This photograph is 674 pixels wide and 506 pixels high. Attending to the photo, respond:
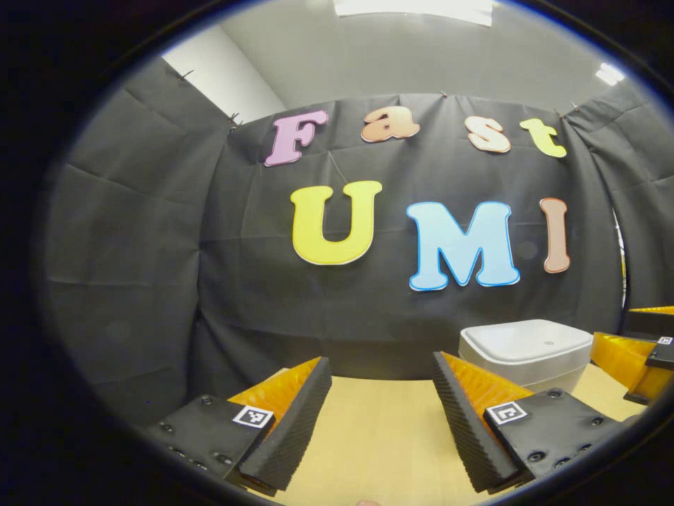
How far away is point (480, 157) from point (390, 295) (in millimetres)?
714

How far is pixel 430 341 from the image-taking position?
66.2 cm

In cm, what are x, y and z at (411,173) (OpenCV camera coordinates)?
(26.3, -34.0, 75.3)

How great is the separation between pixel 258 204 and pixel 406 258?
654 millimetres

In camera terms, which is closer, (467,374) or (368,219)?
(467,374)

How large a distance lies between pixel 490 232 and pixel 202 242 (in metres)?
1.255

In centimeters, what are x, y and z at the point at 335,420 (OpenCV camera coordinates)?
(-3.2, 50.1, 44.1)

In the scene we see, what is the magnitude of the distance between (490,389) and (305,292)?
75.7 centimetres

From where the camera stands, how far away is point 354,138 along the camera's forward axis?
2.766 feet

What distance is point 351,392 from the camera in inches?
23.76

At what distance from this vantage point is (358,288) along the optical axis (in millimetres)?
751

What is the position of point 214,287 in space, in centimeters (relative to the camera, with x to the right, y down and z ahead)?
(-58.1, 17.0, 93.1)

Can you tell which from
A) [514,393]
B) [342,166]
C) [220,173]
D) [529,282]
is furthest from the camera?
[220,173]

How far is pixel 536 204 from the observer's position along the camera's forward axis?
598 millimetres

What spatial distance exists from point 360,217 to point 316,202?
18.6 cm

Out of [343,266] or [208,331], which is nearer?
[343,266]

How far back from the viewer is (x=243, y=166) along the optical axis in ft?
3.238

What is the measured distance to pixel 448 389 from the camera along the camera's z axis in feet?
0.289

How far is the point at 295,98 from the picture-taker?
177.5 cm

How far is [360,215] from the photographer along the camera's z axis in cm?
78.0

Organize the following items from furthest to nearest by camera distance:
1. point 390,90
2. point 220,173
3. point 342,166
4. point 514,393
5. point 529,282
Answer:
point 390,90, point 220,173, point 342,166, point 529,282, point 514,393

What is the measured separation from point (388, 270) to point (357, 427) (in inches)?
22.14
